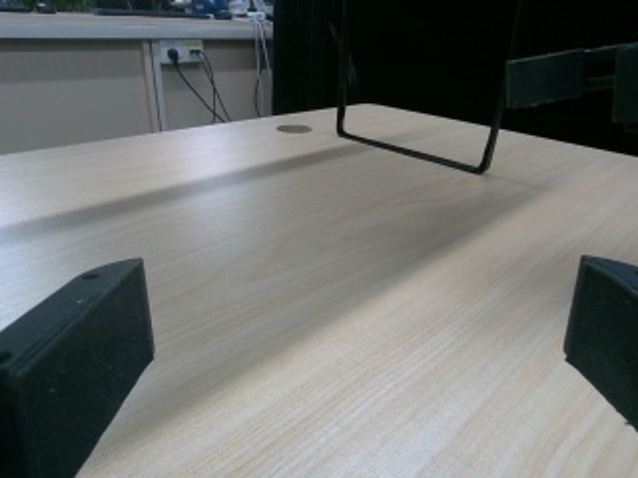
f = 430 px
Is it the spot at pixel column 355, row 196 or the spot at pixel column 373, row 385 that's farther from the camera?
Answer:
The spot at pixel column 355, row 196 is more distant.
For the spot at pixel column 54, row 275 and the spot at pixel column 158, row 46, whose distance to the camera is larger?
Answer:
The spot at pixel column 158, row 46 is deeper.
I'd like to know which is nearer the camera: the spot at pixel column 509, row 92 or the spot at pixel column 483, row 164.
Answer:
The spot at pixel column 509, row 92, I think.
Estimate the true distance between the spot at pixel column 483, row 164 and the spot at pixel column 54, row 275.
Answer:
15.2 inches or so.
Tell me how far into the scene the spot at pixel column 379, row 327 sits, measured from the camera.
Answer:
Its depth is about 8.4 inches.
